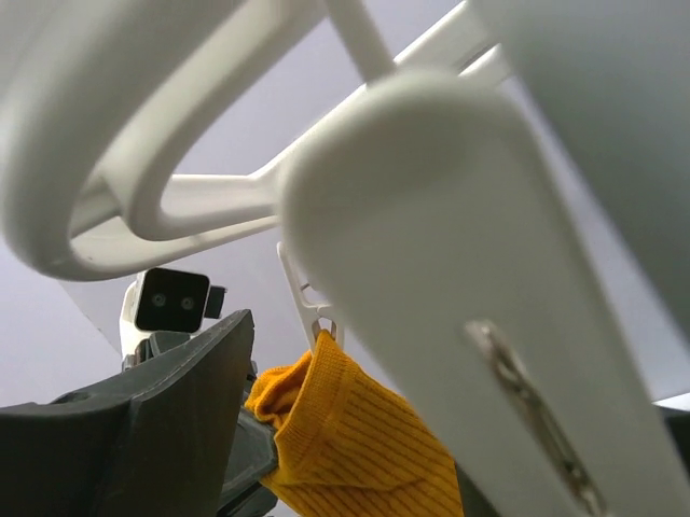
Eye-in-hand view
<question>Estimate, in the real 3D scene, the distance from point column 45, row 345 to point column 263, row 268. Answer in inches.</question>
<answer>About 16.9 in apart.</answer>
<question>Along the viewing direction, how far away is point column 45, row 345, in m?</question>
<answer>Point column 45, row 345 sits about 0.734 m away.</answer>
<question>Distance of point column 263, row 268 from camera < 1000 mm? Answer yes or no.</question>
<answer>Yes</answer>
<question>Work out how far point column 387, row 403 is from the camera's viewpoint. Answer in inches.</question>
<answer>It's 5.7 in away.</answer>
